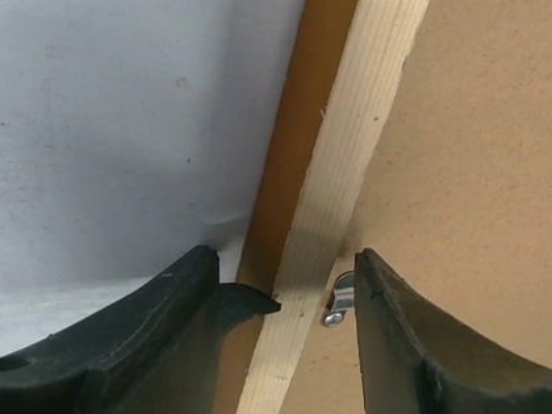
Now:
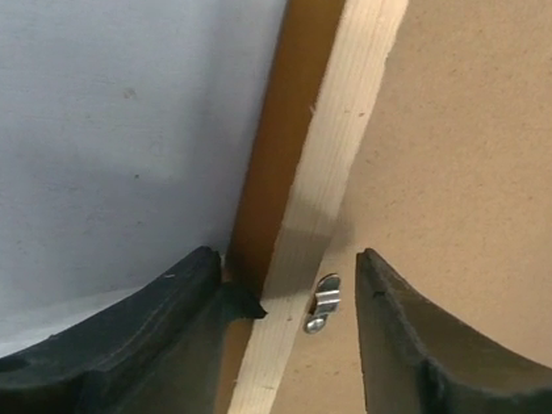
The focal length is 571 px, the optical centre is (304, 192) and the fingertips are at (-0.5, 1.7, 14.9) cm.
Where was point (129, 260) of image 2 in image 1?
[181, 240]
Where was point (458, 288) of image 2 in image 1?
[487, 288]
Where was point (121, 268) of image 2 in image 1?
[174, 247]
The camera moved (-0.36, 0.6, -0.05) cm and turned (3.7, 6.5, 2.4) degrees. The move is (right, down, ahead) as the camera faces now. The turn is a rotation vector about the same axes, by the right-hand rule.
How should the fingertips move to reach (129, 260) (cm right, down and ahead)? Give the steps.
In image 1: (181, 240)
Lens distortion: small
Corrected for the turn = (181, 240) rotated by (-3.7, -6.5, -2.4) degrees = (113, 286)
Disparity in y = 286 - 260 = 26 px
Pixels from centre = 286 - 192 = 94 px
Depth = (focal length · move down - pixels from centre · move ahead) / disparity = (571 · 0.6 - 94 · (-0.05)) / 26 = (342.6 - (-4.7)) / 26 = 347.3 / 26 = 13.4 cm
Right of the camera = (x - centre x) · depth / focal length = (129 - 304) · 13.4 / 571 = -4.1 cm
Down from the camera = (y - centre y) · depth / focal length = (260 - 192) · 13.4 / 571 = 1.6 cm
Offset = (right, down, depth) - fingertips = (-4.1, 1.6, 13.4) - (-0.5, 1.7, 14.9) = (-3.6, -0.1, -1.5) cm
Would closing now pinch that exact spot? maybe
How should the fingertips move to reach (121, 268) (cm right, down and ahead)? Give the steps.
In image 1: (174, 247)
Lens distortion: small
Corrected for the turn = (174, 247) rotated by (-3.7, -6.5, -2.4) degrees = (106, 294)
Disparity in y = 294 - 268 = 26 px
Pixels from centre = 294 - 192 = 102 px
Depth = (focal length · move down - pixels from centre · move ahead) / disparity = (571 · 0.6 - 102 · (-0.05)) / 26 = (342.6 - (-5.1)) / 26 = 347.7 / 26 = 13.4 cm
Right of the camera = (x - centre x) · depth / focal length = (121 - 304) · 13.4 / 571 = -4.3 cm
Down from the camera = (y - centre y) · depth / focal length = (268 - 192) · 13.4 / 571 = 1.8 cm
Offset = (right, down, depth) - fingertips = (-4.3, 1.8, 13.4) - (-0.5, 1.7, 14.9) = (-3.8, 0.1, -1.5) cm
Would closing now pinch that exact spot? maybe
